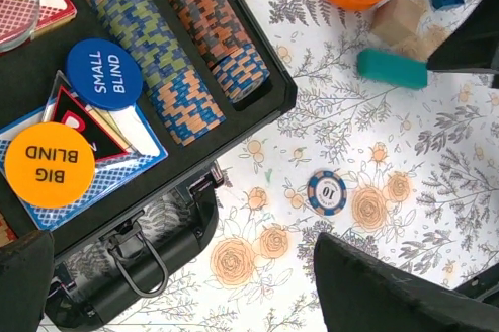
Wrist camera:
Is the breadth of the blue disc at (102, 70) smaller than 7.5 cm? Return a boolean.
true

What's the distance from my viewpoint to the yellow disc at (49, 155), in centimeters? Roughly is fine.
24 cm from the camera.

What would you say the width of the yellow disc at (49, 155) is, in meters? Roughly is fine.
0.05 m or so.

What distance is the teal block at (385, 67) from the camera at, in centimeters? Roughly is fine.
Roughly 41 cm.

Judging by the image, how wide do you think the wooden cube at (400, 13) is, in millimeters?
Around 42 mm across.

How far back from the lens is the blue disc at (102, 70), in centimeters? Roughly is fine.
27 cm from the camera.

